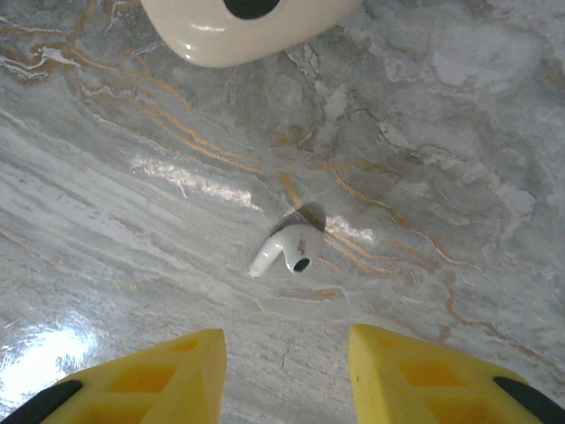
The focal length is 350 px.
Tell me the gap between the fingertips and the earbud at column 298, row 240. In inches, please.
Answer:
1.5 inches
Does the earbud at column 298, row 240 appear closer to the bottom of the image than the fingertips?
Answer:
no
